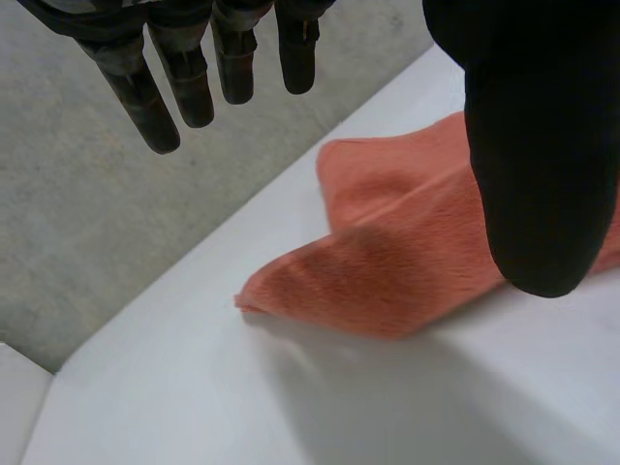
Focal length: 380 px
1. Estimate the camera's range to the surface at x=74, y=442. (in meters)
0.354 meters
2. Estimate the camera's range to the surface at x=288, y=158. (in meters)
0.630 meters
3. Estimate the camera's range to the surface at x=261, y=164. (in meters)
0.615 meters
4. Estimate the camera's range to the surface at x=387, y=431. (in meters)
0.179 meters
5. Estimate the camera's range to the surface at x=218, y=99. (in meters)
0.565 meters
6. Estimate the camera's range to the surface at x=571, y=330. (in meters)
0.164 meters
